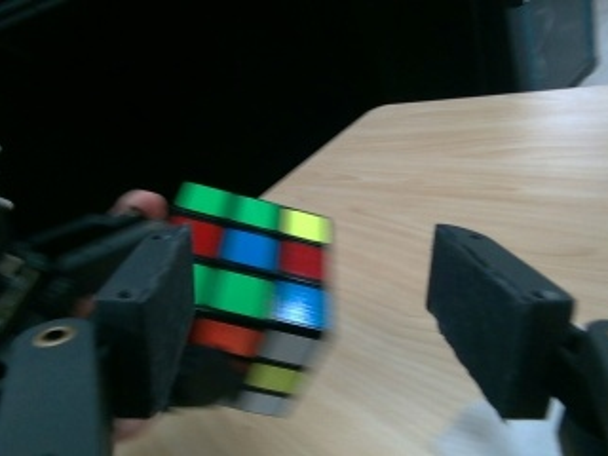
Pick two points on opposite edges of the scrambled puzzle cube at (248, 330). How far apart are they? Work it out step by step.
Physical size ≈ 7.4 cm
Endpoints: (247, 408), (252, 198)
Apparent size = √((252 − 247)² + (408 − 198)²) = 210 px
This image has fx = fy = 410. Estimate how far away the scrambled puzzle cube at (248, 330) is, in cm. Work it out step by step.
Depth = focal length × physical size / apparent size = 410 × 7.4 / 210 = 14.4 cm
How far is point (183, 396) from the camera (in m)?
0.126
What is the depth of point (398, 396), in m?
0.242
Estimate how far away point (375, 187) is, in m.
0.451
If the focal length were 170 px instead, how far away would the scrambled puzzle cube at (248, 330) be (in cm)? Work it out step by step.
Depth = focal length × physical size / apparent size = 170 × 7.4 / 210 = 6.0 cm
